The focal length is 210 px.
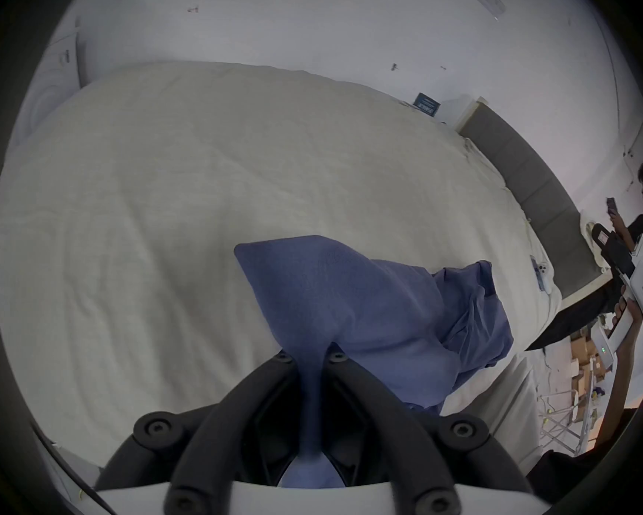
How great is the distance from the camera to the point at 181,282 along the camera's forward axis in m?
0.177

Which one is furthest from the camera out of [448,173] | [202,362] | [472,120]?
[472,120]

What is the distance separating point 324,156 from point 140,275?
32.9 cm

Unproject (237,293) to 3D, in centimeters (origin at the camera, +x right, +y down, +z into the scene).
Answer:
(-8.2, 3.6, 19.4)

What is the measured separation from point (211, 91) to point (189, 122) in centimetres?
18.8

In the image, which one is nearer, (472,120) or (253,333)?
(253,333)

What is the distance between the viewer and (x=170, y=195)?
0.211 m

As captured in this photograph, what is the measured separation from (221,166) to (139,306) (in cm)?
21.1

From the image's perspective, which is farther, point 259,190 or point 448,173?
point 448,173

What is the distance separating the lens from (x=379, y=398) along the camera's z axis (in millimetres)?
62

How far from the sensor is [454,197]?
47.1 cm

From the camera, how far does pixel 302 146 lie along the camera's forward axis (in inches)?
13.33

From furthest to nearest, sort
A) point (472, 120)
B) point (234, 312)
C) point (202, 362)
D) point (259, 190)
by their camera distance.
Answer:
point (472, 120), point (259, 190), point (234, 312), point (202, 362)

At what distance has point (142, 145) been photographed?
0.730 ft

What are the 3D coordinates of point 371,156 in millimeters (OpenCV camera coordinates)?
(106, -212, 403)

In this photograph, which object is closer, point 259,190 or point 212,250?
point 212,250

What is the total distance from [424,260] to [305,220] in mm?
200

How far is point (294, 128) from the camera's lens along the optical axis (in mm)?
363

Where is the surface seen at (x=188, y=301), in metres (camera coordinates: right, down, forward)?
(-0.126, 0.043, 0.172)

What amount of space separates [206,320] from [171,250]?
0.085 meters

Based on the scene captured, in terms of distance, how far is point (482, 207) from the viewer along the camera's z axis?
0.528 m

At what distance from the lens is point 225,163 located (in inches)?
10.31

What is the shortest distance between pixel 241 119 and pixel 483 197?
2.514 feet
